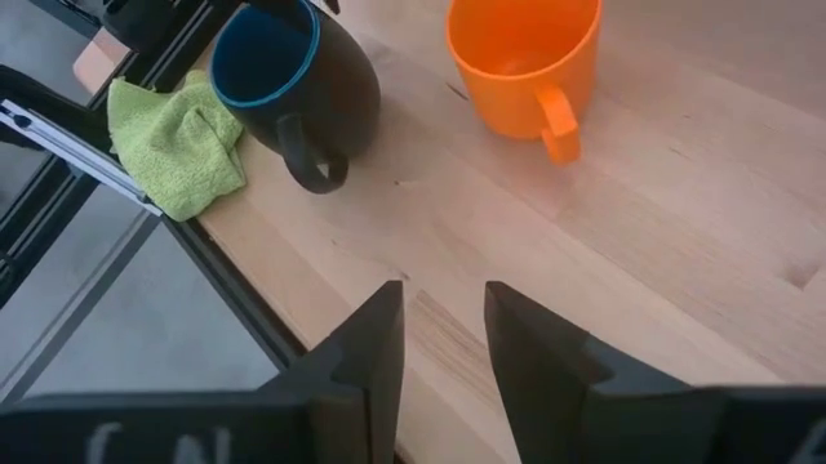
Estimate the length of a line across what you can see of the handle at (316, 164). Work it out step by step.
Real size ≈ 5.7 cm
Opposite edges: (278, 130), (340, 186)
Apparent size = √((340 − 278)² + (186 − 130)²) = 84 px
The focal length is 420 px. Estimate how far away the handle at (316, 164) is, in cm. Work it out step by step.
Distance from the camera = focal length × real size ÷ apparent size = 420 × 5.7 ÷ 84 = 28.5 cm
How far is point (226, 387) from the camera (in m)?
1.356
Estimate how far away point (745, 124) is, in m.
0.262
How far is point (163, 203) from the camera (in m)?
0.379
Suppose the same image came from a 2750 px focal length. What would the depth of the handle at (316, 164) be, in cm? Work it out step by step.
Distance from the camera = focal length × real size ÷ apparent size = 2750 × 5.7 ÷ 84 = 186.6 cm
